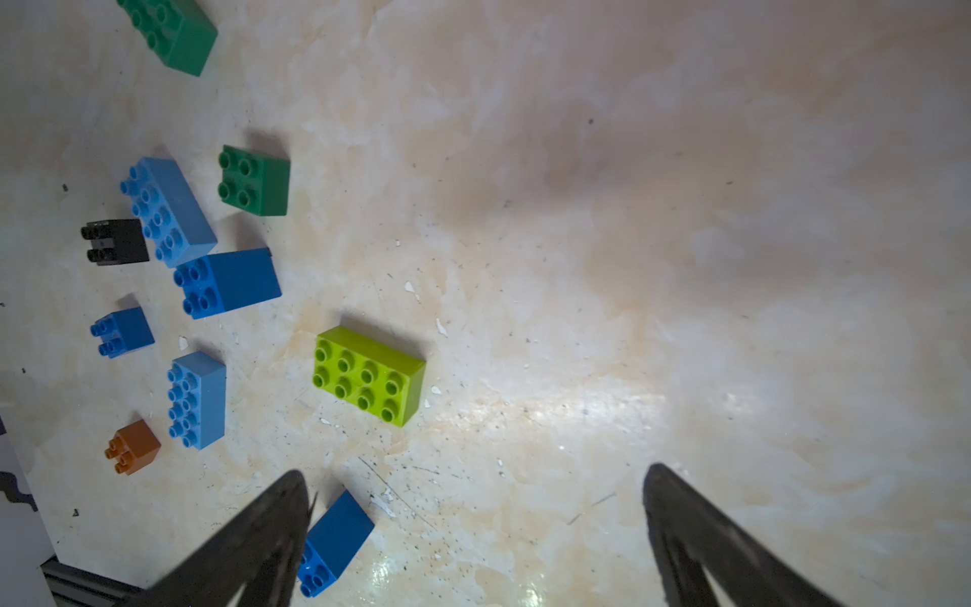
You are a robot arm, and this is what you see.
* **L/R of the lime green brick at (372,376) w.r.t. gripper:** left
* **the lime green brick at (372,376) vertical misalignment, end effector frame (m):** 0.033 down
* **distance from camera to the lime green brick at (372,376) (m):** 0.187
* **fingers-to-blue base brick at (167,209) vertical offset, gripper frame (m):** 0.033 up
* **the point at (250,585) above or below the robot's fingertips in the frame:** below
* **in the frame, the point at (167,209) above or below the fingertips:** above
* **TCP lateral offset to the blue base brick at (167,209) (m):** 0.208 left
